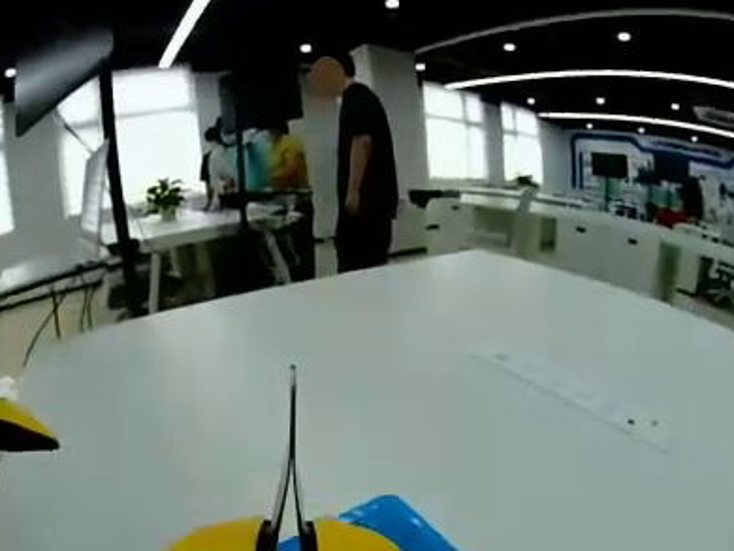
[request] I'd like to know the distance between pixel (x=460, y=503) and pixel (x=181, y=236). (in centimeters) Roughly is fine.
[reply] 207
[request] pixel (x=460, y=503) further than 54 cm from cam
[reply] no
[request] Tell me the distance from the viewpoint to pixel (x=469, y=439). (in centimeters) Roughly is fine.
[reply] 34
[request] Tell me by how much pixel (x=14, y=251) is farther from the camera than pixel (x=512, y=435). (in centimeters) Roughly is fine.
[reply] 254
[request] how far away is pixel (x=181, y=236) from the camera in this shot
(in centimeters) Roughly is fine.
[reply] 199
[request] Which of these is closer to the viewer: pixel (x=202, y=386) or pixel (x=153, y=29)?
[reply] pixel (x=202, y=386)
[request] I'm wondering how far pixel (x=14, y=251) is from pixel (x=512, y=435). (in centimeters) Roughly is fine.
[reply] 450
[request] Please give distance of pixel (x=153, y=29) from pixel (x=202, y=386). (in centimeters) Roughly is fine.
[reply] 398
